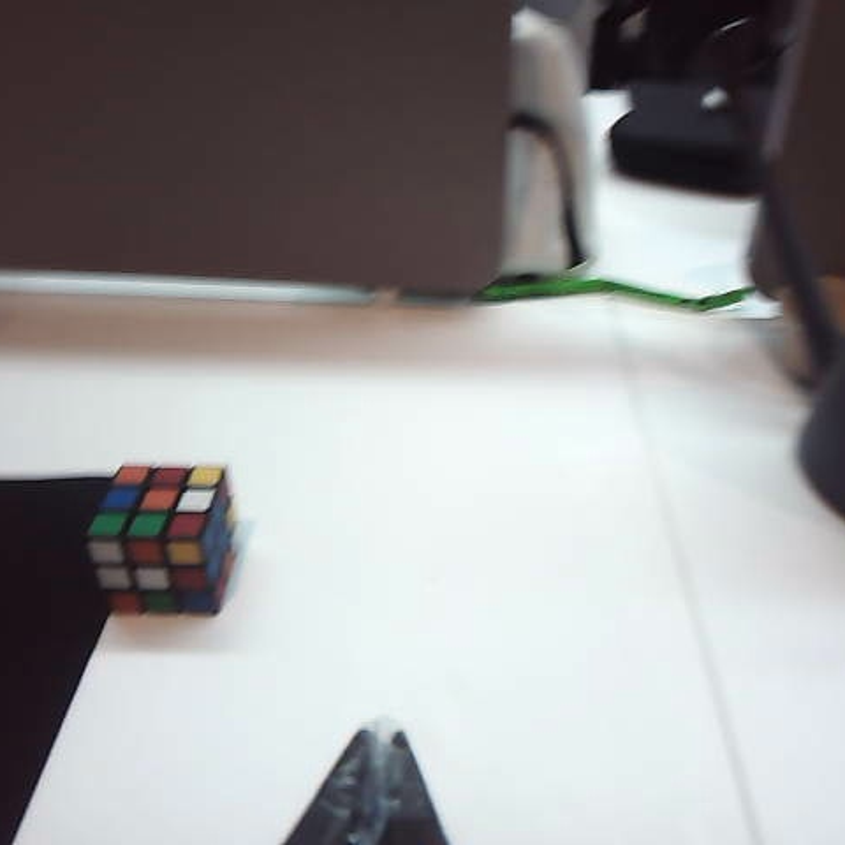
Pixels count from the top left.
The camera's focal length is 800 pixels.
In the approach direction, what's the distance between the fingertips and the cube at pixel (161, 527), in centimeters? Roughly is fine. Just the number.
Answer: 25
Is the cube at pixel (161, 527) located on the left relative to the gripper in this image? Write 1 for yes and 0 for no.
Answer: 1
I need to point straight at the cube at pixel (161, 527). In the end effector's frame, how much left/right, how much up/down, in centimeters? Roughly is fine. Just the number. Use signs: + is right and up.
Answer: -14, -17
